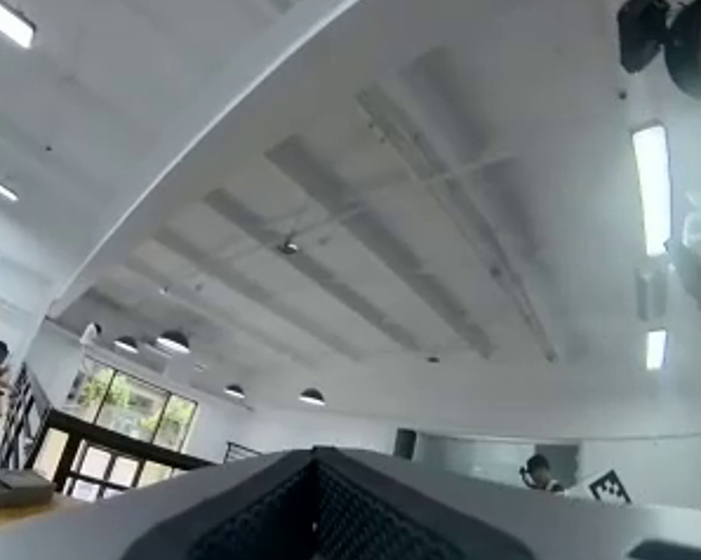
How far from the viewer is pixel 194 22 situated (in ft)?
6.766

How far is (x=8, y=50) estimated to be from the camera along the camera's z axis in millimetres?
2233

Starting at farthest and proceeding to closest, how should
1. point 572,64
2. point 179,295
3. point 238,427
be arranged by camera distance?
point 238,427 → point 179,295 → point 572,64

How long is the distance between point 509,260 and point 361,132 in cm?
186.8

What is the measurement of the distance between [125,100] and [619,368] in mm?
7248

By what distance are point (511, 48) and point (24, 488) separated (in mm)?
2970

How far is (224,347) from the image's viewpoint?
7.731 metres

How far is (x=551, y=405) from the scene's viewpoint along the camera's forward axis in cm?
518.4

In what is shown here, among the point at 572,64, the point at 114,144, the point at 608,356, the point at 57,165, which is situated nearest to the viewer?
the point at 572,64

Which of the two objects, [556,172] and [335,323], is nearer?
[556,172]

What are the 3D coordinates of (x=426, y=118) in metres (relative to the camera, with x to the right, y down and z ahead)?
(0.519, -1.052, 2.211)

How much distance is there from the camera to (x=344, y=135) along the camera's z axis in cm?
282.6

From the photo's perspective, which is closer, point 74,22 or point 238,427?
point 74,22

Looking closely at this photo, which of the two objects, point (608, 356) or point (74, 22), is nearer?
point (74, 22)

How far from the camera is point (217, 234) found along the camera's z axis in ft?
15.316

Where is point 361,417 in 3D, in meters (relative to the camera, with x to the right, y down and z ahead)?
(0.246, 2.756, 6.909)

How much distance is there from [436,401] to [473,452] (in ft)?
4.119

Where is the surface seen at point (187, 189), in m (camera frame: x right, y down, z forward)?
(-0.778, -0.437, 1.556)

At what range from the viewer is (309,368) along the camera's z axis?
8114mm

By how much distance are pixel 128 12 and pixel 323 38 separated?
2.406 m

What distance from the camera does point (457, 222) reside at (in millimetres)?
2935

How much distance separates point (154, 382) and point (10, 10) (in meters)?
7.514

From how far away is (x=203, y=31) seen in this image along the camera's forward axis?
212.7 centimetres
